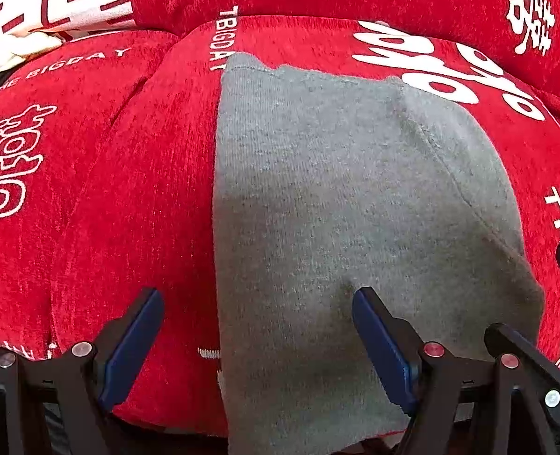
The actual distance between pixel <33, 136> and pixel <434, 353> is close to 38.0 centimeters.
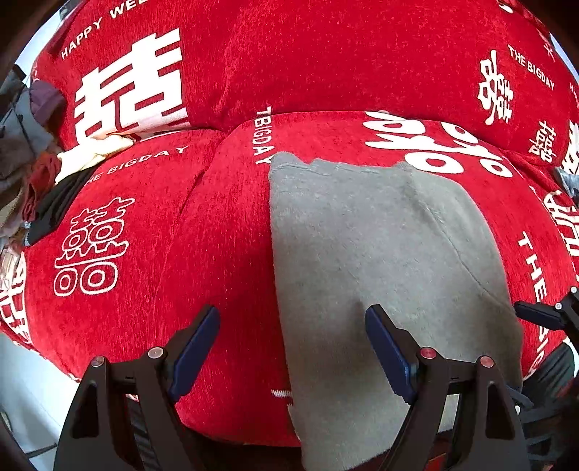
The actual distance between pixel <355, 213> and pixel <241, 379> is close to 17.1 centimeters.
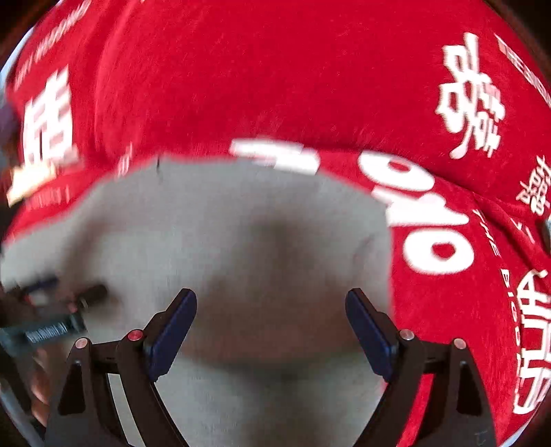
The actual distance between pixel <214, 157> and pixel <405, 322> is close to 29.0 centimeters.
